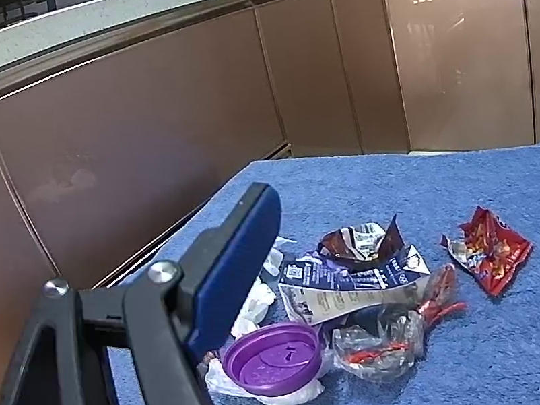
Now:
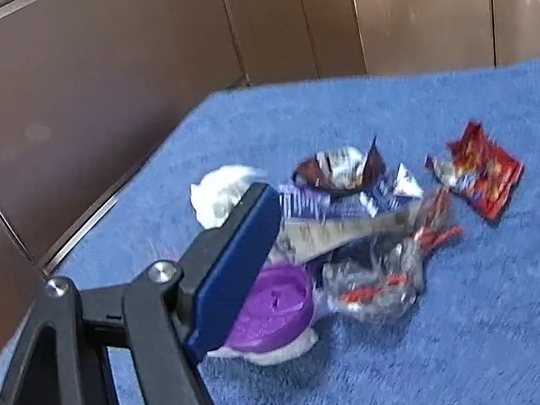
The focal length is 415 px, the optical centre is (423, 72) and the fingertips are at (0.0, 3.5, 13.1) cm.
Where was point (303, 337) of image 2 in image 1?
[310, 387]
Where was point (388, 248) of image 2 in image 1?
[394, 319]
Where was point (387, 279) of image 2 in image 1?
[390, 345]
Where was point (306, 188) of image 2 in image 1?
[328, 258]
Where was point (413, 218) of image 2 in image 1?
[421, 292]
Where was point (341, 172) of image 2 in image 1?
[363, 245]
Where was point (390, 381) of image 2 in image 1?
out of view
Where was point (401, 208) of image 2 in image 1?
[410, 283]
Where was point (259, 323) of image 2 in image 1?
[272, 371]
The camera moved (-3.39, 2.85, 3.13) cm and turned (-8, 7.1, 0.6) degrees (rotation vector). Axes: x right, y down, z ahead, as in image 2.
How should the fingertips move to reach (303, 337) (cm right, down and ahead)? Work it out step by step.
Match in image 1: (310, 387)
Lens distortion: too large to triangulate
Depth by eye ≈ 21.9 cm
Right of the camera ≈ -7.7 cm
Down from the camera ≈ 17.0 cm
From the fingertips = (right, down, depth) − fingertips = (-7.7, 17.0, 21.9) − (0.0, 3.5, 13.1) = (-7.7, 13.5, 8.8) cm
Between the fingers? no
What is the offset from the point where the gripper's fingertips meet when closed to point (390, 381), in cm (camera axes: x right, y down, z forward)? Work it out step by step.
Match in image 1: out of view, so can't triangulate
Depth by eye ≈ 20.6 cm
Right of the camera ≈ -2.1 cm
Down from the camera ≈ 19.3 cm
From the fingertips = (right, down, depth) − fingertips = (-2.1, 19.3, 20.6) − (0.0, 3.5, 13.1) = (-2.1, 15.8, 7.5) cm
Between the fingers? no
